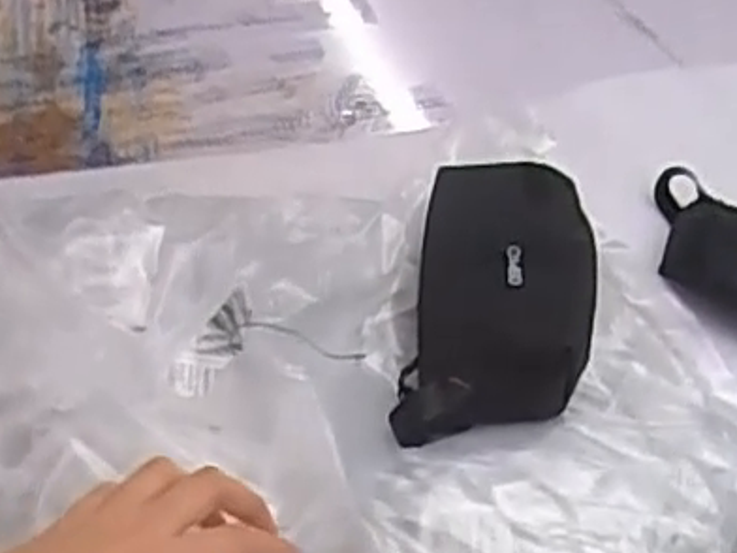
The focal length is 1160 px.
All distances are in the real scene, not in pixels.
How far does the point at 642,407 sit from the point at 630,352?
0.135ft

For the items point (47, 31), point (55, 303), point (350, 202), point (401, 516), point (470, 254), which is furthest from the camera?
point (47, 31)

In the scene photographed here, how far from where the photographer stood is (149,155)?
0.864 metres

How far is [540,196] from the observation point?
68.3 centimetres

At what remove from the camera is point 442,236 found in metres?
0.686

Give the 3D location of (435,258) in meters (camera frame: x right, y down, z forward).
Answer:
(0.039, -0.010, 0.676)

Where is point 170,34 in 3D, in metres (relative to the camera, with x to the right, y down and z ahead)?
(-0.179, -0.217, 1.034)

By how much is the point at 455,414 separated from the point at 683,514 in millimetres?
116

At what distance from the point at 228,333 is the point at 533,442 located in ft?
0.604

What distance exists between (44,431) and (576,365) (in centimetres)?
26.7

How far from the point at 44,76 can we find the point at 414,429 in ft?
1.824

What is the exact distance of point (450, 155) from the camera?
28.36 inches

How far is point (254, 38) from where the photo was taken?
1.031 m

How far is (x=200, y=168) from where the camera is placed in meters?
0.843

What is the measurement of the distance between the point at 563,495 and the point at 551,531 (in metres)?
0.023

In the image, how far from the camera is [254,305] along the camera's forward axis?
612mm

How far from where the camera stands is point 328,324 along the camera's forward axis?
61.8cm

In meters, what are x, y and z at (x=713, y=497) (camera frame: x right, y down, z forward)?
(0.163, 0.105, 0.556)

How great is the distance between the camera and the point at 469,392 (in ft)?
1.893

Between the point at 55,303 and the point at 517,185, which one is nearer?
the point at 55,303

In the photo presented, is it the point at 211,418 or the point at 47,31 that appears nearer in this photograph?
the point at 211,418

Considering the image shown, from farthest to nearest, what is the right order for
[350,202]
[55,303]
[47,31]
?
1. [47,31]
2. [350,202]
3. [55,303]

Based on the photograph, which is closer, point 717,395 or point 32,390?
point 32,390
